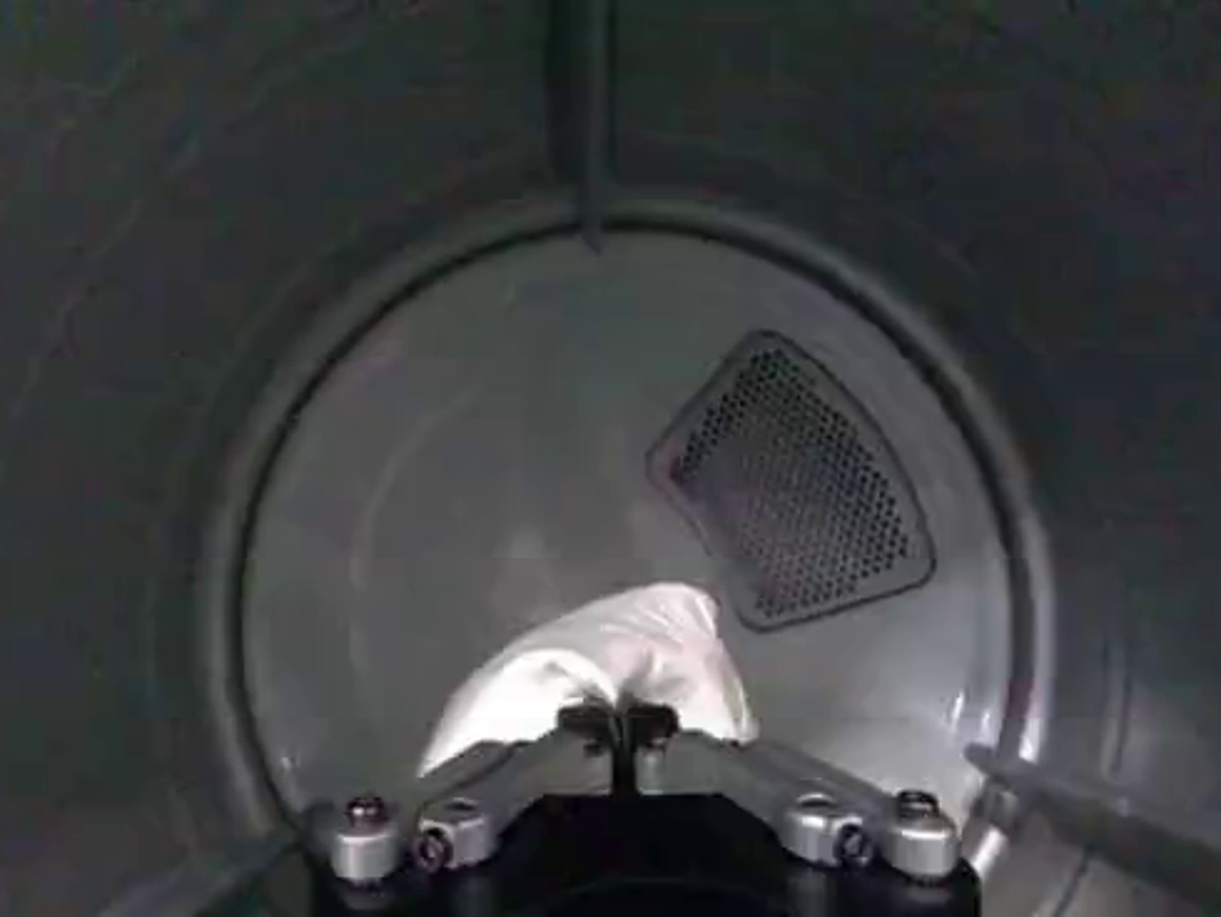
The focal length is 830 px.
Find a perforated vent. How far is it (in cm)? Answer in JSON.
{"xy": [793, 479], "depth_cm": 68.1}
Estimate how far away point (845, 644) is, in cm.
65.4
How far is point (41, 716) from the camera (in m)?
0.491
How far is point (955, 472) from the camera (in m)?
0.656
